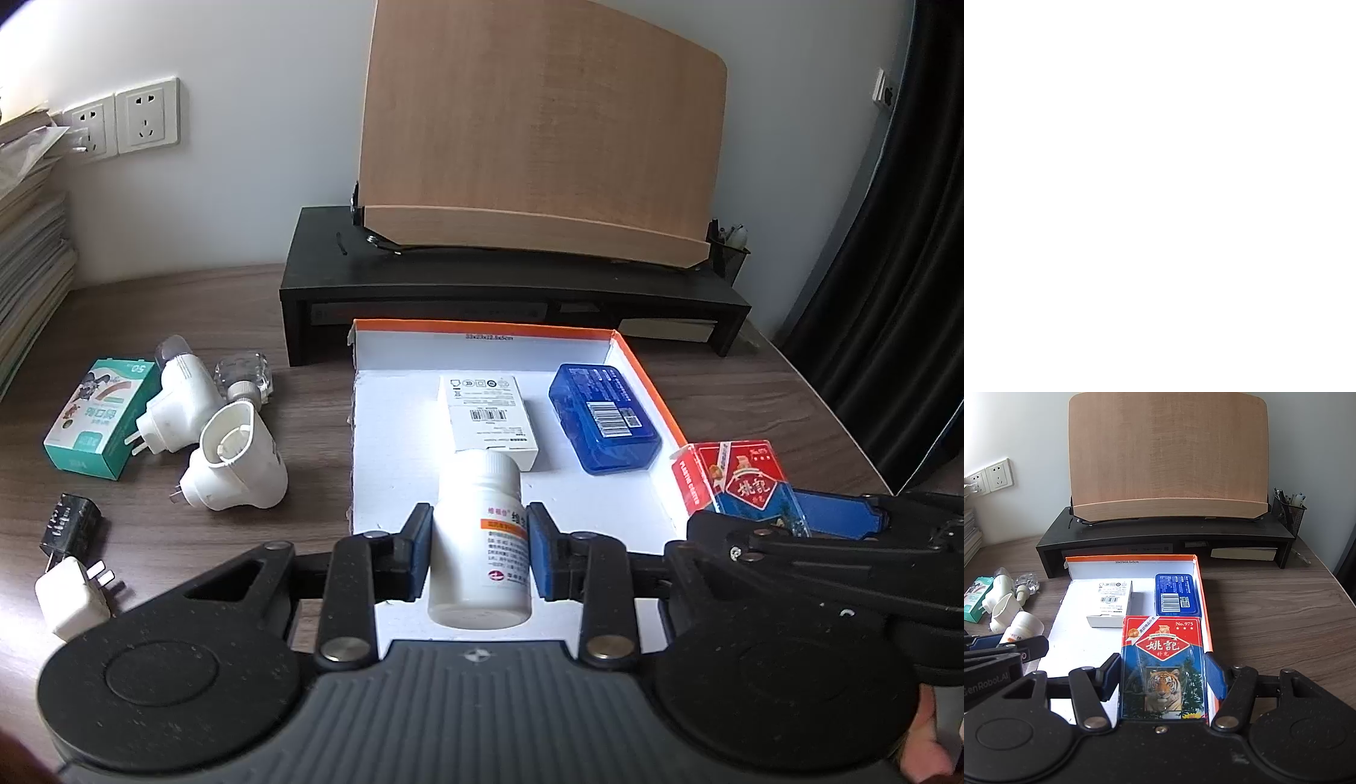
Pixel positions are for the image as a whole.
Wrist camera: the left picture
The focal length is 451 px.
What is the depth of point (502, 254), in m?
0.41
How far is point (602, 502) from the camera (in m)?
0.31
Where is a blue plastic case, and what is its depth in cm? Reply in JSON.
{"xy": [602, 417], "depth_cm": 32.6}
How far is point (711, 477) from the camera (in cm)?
17.2
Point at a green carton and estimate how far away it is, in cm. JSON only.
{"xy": [101, 422], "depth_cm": 24.3}
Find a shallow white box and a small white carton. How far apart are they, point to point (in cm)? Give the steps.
Shallow white box: at (398, 460), depth: about 31.2 cm
Small white carton: at (490, 417), depth: about 31.6 cm
Gap in the image plane: about 7.1 cm
Depth gap = 31.6 - 31.2 = 0.4 cm
Total distance = sqrt(gap in the image plane^2 + depth gap^2) = sqrt(7.1^2 + 0.4^2) = 7.1 cm
